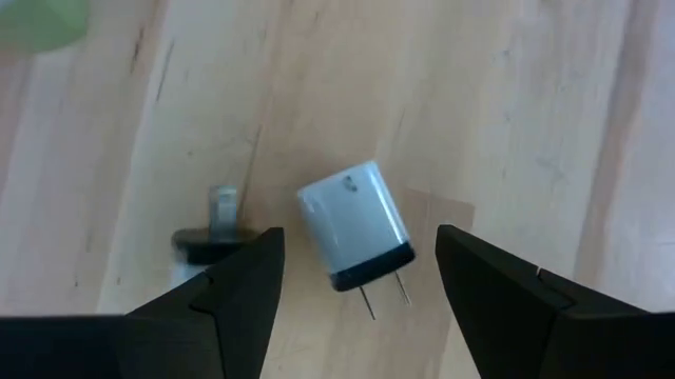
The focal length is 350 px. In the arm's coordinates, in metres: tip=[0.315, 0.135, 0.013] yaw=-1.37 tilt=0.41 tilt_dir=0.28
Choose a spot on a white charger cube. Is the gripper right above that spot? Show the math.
White charger cube: at (353, 223)
Where the gripper would land: (369, 246)
Gap right in the picture ≈ -0.005 m
Gap up in the picture ≈ 0.007 m
Picture right, in the arm's axes = (cos(yaw), sin(yaw)) = (cos(-1.37), sin(-1.37)) = (0.199, -0.980)
Picture up, in the arm's axes = (-sin(yaw), cos(yaw)) = (0.980, 0.199)
Move = gap right × picture right + gap up × picture up = -0.005 × (0.199, -0.980) + 0.007 × (0.980, 0.199) = (0.006, 0.006) m
Goal = tip + move = (0.315, 0.135) + (0.006, 0.006) = (0.321, 0.141) m
Distance to move = √(0.006² + 0.006²) = 0.008 m
Lined up (within 0.02 m)? 0.008 < 0.02, so yes
